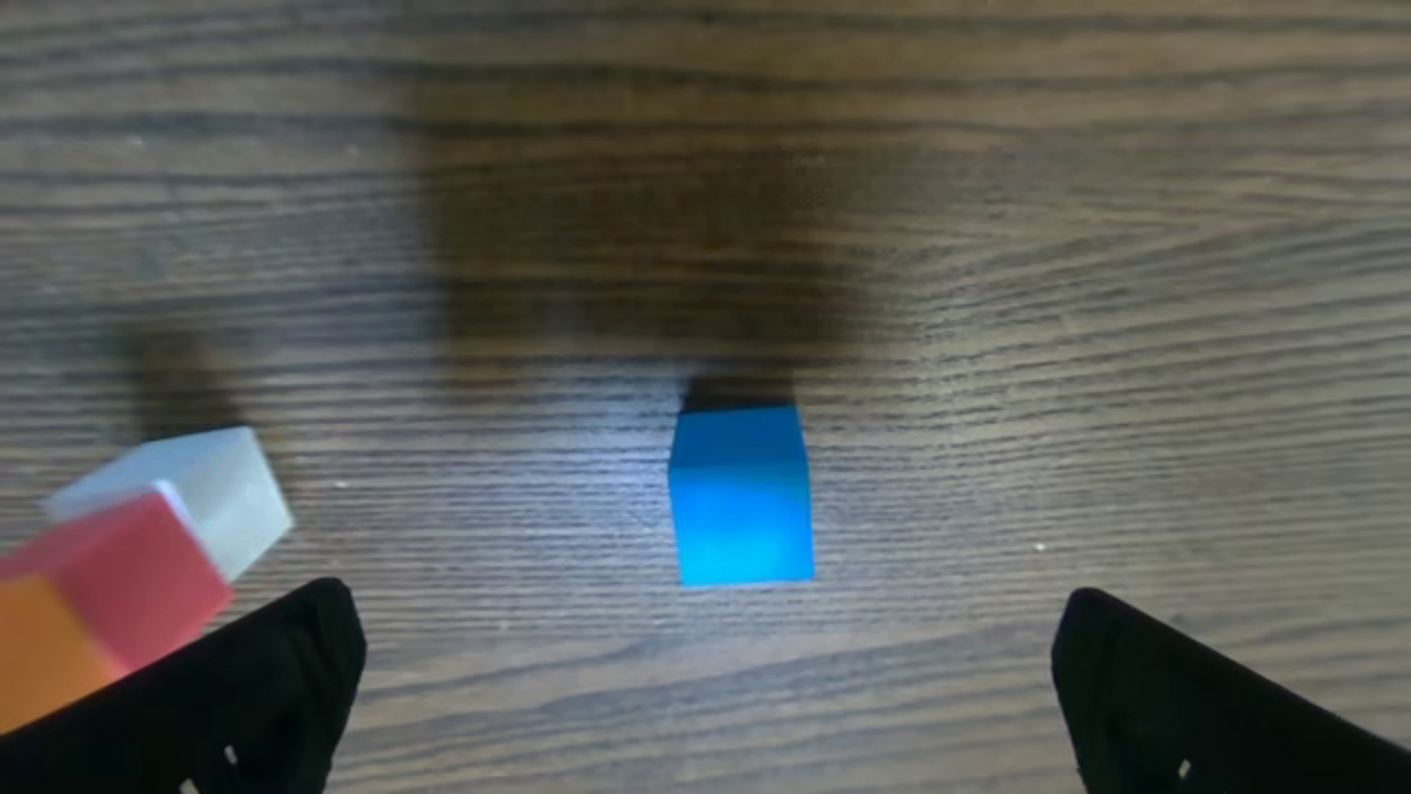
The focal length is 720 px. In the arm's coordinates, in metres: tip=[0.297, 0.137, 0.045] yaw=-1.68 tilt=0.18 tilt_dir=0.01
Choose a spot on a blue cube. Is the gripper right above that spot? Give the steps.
Blue cube: at (737, 475)
Where the gripper would land: (711, 509)
Error right in the picture ≈ 0.005 m
Error up in the picture ≈ 0.007 m
Picture right, in the arm's axes = (cos(yaw), sin(yaw)) = (cos(-1.68), sin(-1.68)) = (-0.109, -0.994)
Picture up, in the arm's axes = (-sin(yaw), cos(yaw)) = (0.994, -0.109)
Move = error right · picture right + error up · picture up = 0.005 · (-0.109, -0.994) + 0.007 · (0.994, -0.109) = (0.006, -0.006) m
Target = tip + move = (0.297, 0.137) + (0.006, -0.006) = (0.303, 0.131) m
Length of the move = √(0.006² + (-0.006)²) = 0.008 m
Lined up (within 0.02 m)? 0.008 < 0.02, so yes
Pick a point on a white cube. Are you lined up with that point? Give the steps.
White cube: at (208, 466)
Where the gripper would land: (711, 509)
Error right in the picture ≈ -0.103 m
Error up in the picture ≈ 0.000 m
Picture right, in the arm's axes = (cos(yaw), sin(yaw)) = (cos(-1.68), sin(-1.68)) = (-0.109, -0.994)
Picture up, in the arm's axes = (-sin(yaw), cos(yaw)) = (0.994, -0.109)
Move = error right · picture right + error up · picture up = -0.103 · (-0.109, -0.994) + 0.000 · (0.994, -0.109) = (0.011, 0.102) m
Target = tip + move = (0.297, 0.137) + (0.011, 0.102) = (0.308, 0.239) m
Length of the move = √(0.011² + 0.102²) = 0.103 m
Lined up (within 0.02 m)? 0.103 ≥ 0.02, so no
